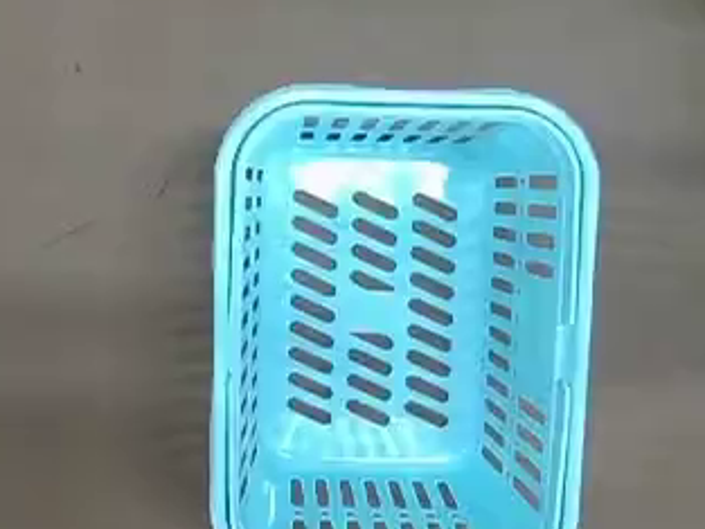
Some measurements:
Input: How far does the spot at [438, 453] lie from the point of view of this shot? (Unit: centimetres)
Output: Depth: 62.4 cm.
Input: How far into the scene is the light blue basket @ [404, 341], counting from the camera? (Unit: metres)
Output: 0.615 m, roughly.
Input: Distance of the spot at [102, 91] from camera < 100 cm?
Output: yes
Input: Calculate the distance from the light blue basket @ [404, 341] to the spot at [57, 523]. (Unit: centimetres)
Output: Straight line: 27.8 cm.
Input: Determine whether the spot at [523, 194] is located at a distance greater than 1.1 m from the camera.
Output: no
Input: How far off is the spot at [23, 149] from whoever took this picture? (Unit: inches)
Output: Estimated at 22.9 in.
